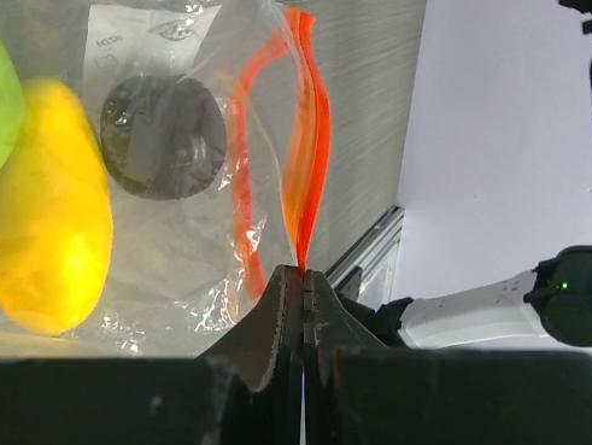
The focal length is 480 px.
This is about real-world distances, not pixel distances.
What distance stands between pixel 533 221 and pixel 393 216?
24.7cm

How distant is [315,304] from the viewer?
0.351ft

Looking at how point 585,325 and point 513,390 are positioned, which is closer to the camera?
point 513,390

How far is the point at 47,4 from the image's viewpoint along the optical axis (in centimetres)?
27.4

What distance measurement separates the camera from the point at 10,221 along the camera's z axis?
0.249 meters

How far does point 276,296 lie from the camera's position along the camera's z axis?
0.376 feet

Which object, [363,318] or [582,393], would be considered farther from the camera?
[363,318]

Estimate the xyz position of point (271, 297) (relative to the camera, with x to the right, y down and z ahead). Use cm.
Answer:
(-0.6, 1.8, 11.4)

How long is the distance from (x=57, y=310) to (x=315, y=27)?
354 mm

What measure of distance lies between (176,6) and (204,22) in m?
0.027

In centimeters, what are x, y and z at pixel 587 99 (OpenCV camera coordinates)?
(43.6, -18.4, 68.5)

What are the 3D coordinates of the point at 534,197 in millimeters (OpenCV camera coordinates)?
(406, -43, 788)

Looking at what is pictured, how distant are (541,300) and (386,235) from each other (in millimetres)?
413

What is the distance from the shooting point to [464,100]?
778 millimetres

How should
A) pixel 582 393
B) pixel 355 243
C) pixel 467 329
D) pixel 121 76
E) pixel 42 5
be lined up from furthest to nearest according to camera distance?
pixel 355 243 → pixel 467 329 → pixel 121 76 → pixel 42 5 → pixel 582 393

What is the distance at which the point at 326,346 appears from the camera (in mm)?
82

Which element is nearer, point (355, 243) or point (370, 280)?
point (355, 243)

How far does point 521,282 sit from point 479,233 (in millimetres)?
374

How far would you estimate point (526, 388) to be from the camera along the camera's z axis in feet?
0.106

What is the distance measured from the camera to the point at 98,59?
1.008 feet

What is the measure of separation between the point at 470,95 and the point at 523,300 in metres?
0.406

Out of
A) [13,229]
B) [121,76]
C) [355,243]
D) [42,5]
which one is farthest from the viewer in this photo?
[355,243]

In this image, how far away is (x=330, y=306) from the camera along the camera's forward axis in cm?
10.6
